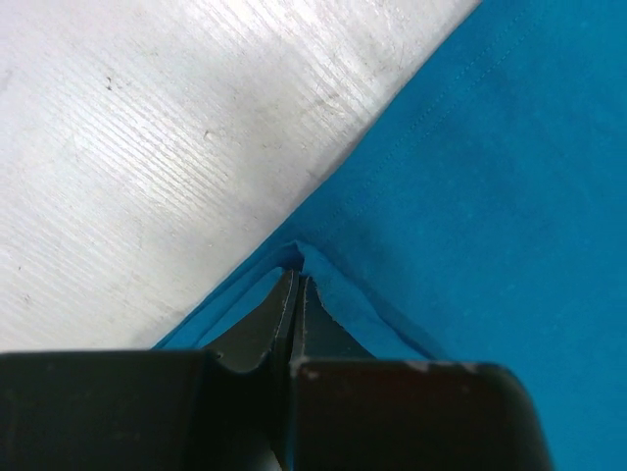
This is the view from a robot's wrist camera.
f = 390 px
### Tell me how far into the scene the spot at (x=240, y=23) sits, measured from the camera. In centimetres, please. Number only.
13.7

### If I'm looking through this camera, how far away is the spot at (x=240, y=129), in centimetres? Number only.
15.2

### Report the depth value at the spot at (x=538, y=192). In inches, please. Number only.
6.9

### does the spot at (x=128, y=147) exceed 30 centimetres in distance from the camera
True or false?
false

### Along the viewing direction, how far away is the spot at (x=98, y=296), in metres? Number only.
0.174

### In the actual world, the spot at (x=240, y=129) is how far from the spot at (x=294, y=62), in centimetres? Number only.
3.2

